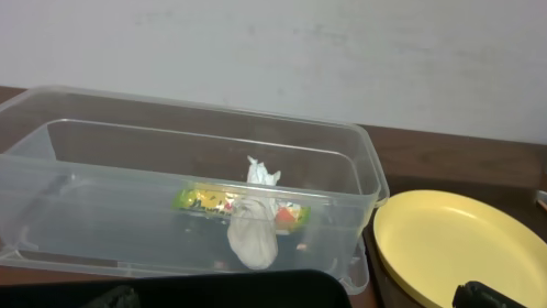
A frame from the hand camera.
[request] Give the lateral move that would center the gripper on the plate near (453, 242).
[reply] Best guess: 16.7 cm right.
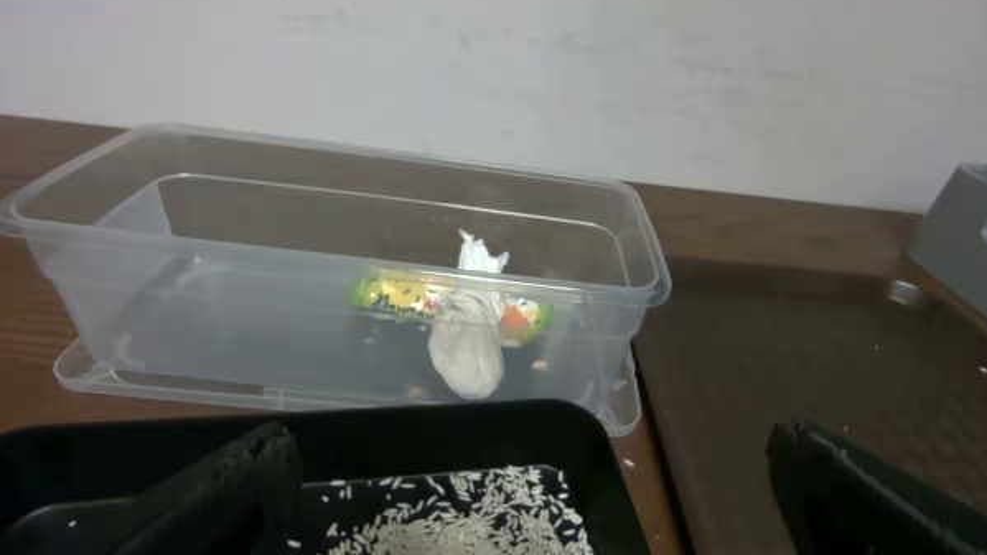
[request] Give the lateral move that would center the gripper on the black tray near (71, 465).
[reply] Best guess: 19.5 cm left.
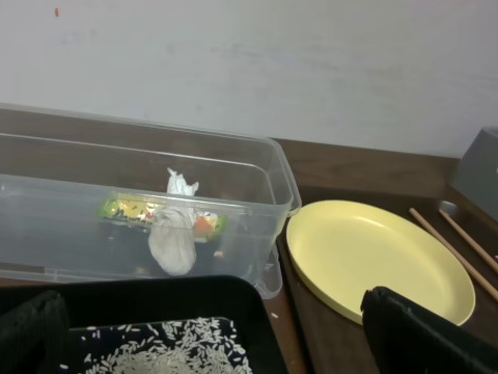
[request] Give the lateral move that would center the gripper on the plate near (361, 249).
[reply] Best guess: 16.7 cm right.
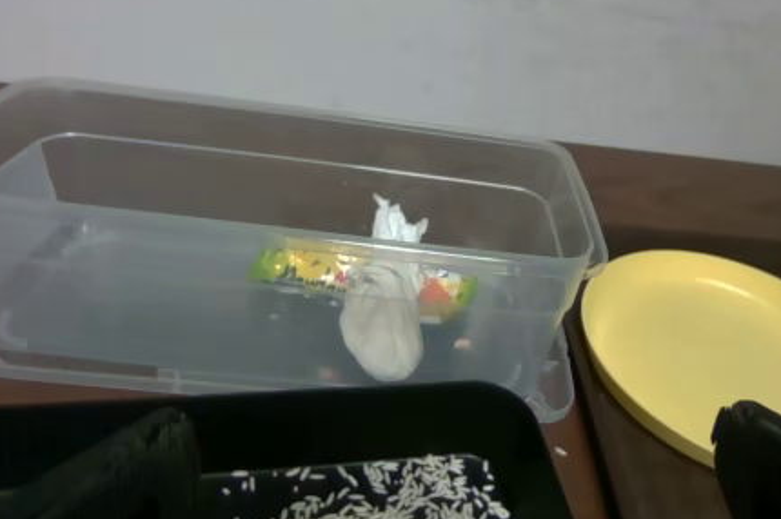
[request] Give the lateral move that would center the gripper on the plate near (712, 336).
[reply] Best guess: 16.7 cm right.
